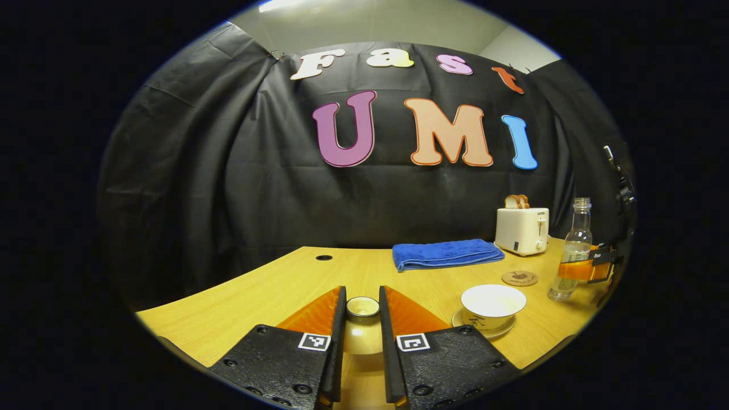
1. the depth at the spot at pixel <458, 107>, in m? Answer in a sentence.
The distance between the lens and the spot at pixel <458, 107> is 0.558 m.
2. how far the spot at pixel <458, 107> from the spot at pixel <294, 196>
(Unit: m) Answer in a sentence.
The vector from the spot at pixel <458, 107> to the spot at pixel <294, 196> has a length of 0.785 m.
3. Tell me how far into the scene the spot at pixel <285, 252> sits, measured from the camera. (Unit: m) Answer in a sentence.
The spot at pixel <285, 252> is at a depth of 0.688 m.
